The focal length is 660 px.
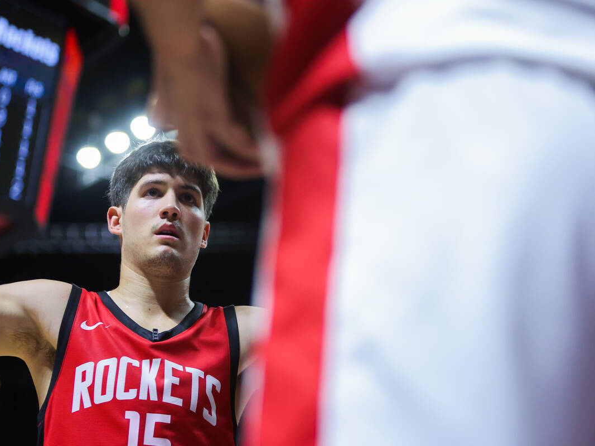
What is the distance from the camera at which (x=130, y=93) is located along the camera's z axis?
455 cm

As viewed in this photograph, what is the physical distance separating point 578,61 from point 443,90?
10cm

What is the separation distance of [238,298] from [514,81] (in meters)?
5.62

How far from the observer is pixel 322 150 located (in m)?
0.50

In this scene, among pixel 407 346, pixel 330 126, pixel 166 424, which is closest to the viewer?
pixel 407 346

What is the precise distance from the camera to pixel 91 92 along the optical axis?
4.64 meters

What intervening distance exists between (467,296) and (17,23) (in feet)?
7.00

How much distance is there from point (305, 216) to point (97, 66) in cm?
422

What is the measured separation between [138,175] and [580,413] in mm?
1724

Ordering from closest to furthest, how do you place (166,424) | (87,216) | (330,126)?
(330,126)
(166,424)
(87,216)

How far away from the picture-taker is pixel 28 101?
2122 millimetres

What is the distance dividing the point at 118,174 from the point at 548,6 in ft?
5.77

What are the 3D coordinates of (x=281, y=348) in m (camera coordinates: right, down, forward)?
(-0.01, 0.09, 0.47)

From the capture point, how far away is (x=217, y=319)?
1994 mm

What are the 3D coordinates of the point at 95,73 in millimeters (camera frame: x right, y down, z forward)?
(-1363, -1011, 4466)

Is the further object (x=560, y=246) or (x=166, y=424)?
(x=166, y=424)

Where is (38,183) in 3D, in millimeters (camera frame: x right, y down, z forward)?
(-809, -124, 2062)

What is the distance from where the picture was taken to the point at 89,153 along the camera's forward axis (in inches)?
195

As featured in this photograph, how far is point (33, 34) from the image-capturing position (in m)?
2.19

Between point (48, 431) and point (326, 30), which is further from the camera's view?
point (48, 431)

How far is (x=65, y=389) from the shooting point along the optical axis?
5.44 ft

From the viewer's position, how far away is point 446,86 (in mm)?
466
